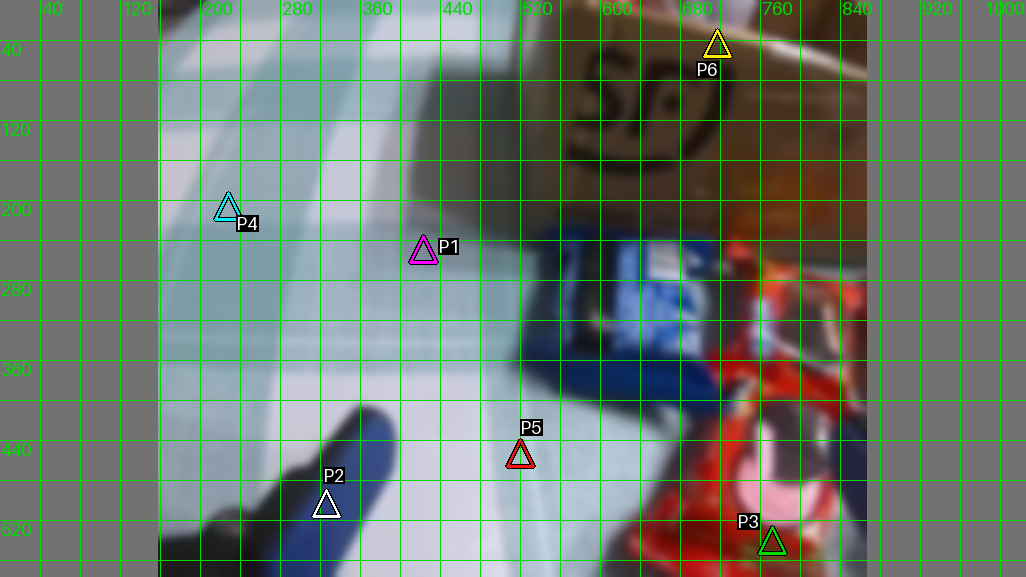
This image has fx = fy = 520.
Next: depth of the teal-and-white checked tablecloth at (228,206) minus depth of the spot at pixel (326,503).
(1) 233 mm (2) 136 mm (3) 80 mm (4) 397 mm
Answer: 2
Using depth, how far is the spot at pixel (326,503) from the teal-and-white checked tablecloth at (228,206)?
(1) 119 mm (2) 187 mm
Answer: 2
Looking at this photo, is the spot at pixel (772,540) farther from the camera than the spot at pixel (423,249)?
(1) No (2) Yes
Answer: 1
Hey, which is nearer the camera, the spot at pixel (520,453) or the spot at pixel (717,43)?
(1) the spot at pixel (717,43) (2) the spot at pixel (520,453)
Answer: 1
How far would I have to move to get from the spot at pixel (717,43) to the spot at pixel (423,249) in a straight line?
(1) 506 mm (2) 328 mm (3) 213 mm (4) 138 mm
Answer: 4
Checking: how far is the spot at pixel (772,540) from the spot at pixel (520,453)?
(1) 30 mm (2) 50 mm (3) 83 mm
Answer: 3
